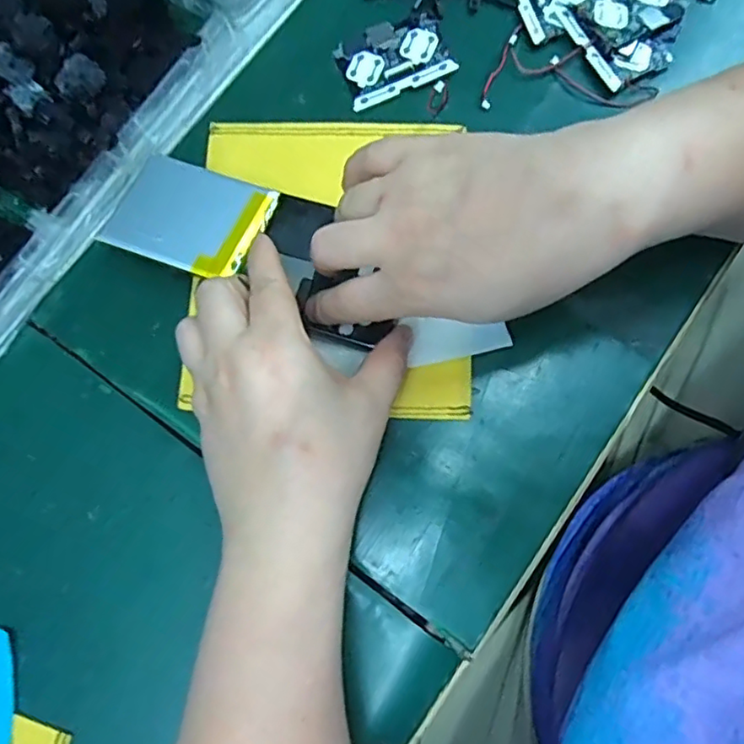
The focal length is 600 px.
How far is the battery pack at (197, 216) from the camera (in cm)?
32.1
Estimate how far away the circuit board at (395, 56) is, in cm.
35.8
